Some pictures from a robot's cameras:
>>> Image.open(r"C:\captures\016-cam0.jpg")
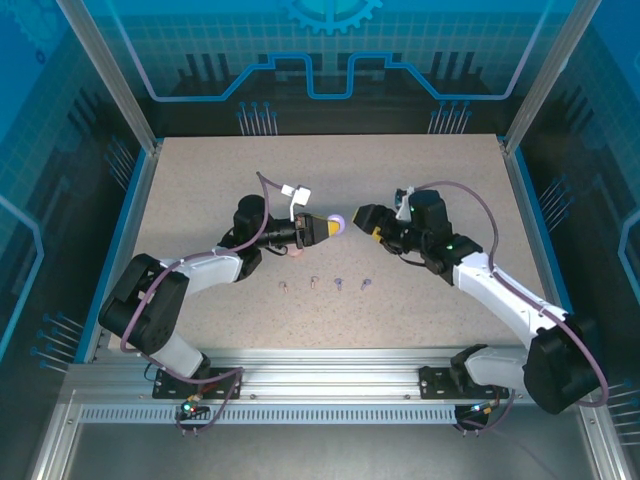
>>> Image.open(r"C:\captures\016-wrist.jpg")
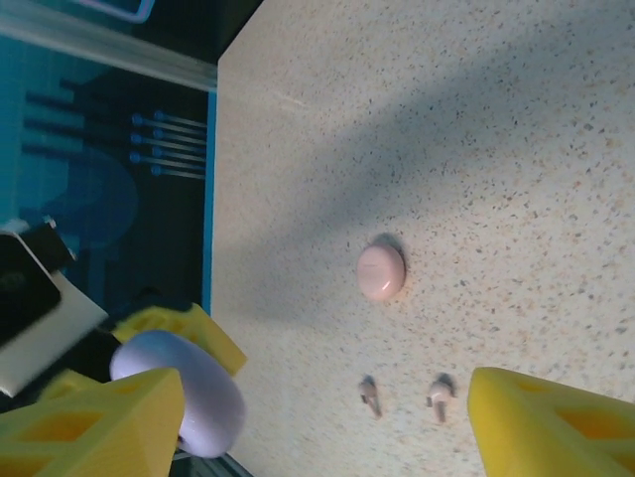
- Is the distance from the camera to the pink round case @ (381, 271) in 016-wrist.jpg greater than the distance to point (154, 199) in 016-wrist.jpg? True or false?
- false
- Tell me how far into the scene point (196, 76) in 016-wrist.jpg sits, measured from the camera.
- 79.0 cm
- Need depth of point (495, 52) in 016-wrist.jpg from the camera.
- 27.1 cm
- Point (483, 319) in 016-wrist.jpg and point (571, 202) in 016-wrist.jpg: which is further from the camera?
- point (483, 319) in 016-wrist.jpg
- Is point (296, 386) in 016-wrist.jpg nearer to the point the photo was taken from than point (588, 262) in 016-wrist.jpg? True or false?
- false
